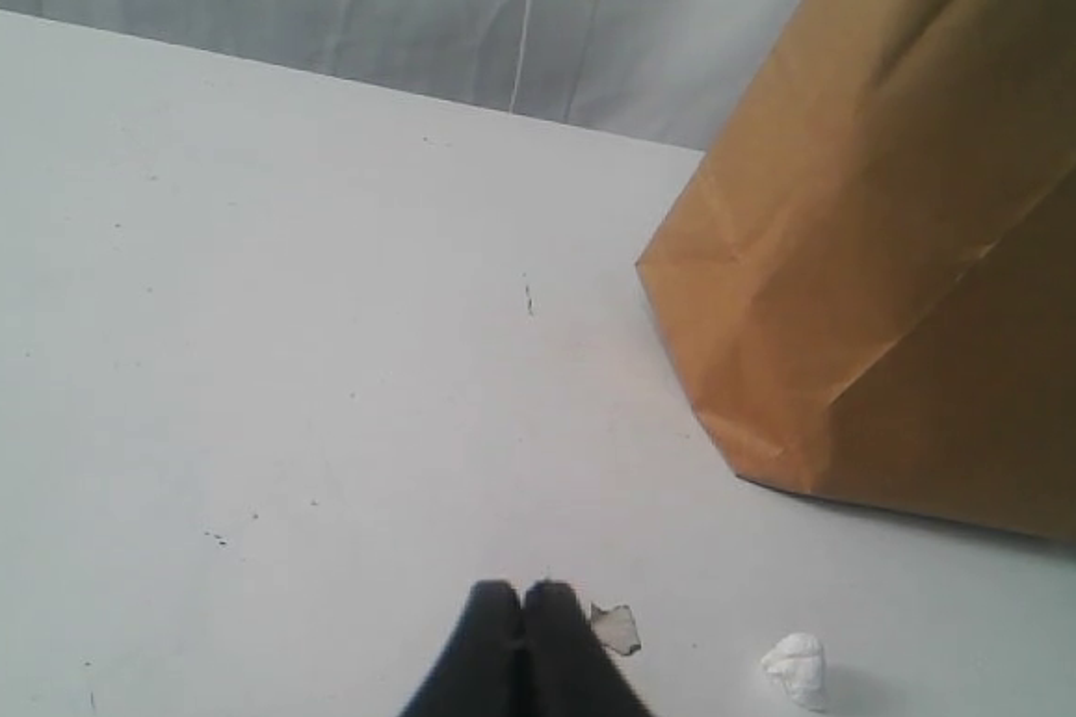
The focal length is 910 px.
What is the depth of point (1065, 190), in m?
0.300
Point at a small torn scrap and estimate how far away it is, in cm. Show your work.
Location: (612, 623)
Endpoints: (608, 609), (621, 654)
Size in pixels = sqrt((621 - 608)**2 + (654 - 609)**2) = 47 px
Actual size ~ 1.7 cm
Depth = focal length * actual size / size in pixels = 910 * 1.7 / 47 = 32.9 cm
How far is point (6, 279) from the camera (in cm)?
39.6
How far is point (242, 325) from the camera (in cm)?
40.8
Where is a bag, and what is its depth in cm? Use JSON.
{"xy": [872, 270], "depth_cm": 33.7}
